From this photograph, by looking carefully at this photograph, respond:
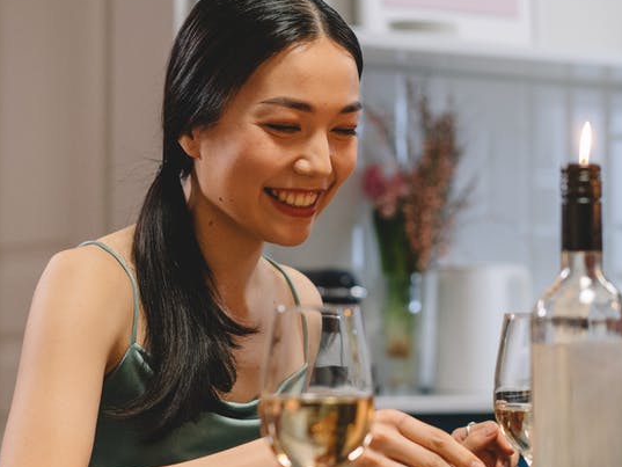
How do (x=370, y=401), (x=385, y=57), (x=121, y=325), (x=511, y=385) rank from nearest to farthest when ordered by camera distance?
(x=370, y=401) < (x=511, y=385) < (x=121, y=325) < (x=385, y=57)

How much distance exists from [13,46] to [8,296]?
0.74 metres

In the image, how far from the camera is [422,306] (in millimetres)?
3570

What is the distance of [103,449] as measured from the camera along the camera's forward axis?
173cm

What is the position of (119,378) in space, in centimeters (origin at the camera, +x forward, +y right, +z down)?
(170, -24, 18)

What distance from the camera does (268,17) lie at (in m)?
1.75

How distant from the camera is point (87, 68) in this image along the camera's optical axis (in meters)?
3.76

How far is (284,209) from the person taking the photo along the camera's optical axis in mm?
1764

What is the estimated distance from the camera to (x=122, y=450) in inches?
68.1

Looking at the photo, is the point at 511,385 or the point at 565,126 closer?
the point at 511,385

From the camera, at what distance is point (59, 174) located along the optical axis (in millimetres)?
3882

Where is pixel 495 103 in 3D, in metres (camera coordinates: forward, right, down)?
(3.86, 0.52, -0.37)

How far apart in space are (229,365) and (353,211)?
1.85 metres

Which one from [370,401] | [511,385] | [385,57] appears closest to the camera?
[370,401]

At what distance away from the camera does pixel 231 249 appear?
1873 millimetres

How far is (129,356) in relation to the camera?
1698 millimetres

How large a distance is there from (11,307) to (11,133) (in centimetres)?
52

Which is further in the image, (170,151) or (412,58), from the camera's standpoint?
(412,58)

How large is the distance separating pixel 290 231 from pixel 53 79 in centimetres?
230

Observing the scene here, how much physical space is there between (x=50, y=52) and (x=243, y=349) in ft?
7.48

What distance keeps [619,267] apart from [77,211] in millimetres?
1581

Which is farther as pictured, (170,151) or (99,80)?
(99,80)

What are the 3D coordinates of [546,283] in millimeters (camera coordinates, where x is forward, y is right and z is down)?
(3929, 682, 144)
